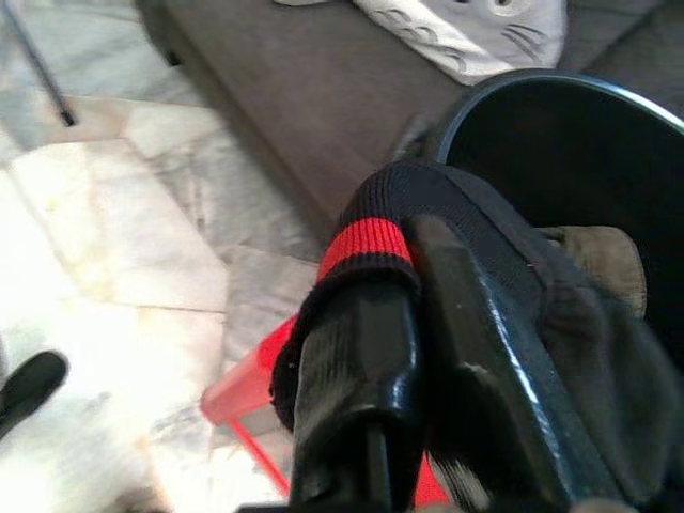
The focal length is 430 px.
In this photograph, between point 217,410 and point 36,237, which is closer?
point 217,410

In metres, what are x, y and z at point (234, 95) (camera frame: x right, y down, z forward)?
(-0.208, -0.305, 0.840)

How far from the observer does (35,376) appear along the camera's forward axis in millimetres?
727

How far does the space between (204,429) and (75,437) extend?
20.6 cm

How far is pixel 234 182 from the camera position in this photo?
3.415ft

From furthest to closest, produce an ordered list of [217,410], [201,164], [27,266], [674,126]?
[201,164], [27,266], [217,410], [674,126]

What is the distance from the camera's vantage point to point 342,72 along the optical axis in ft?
2.286

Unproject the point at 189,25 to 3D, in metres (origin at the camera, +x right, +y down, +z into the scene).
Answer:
(-0.297, -0.444, 0.840)

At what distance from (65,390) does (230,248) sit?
15.77 inches

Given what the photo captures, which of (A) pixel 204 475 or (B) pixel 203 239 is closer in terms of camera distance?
(A) pixel 204 475

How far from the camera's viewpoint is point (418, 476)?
0.064 m

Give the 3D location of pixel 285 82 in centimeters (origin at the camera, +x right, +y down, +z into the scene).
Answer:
(-9.3, -28.4, 72.1)

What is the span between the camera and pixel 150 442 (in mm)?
747

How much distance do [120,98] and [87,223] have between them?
13.95 inches

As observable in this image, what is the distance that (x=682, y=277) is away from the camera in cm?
35.6

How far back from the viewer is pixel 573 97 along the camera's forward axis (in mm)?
308

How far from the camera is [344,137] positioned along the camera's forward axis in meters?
0.692

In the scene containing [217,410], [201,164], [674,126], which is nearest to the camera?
[674,126]

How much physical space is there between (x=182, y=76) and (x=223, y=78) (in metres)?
0.378

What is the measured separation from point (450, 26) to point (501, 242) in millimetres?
635

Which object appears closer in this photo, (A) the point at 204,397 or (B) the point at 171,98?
(A) the point at 204,397

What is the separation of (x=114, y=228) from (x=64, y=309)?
0.191 metres

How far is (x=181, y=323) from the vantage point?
85.5cm
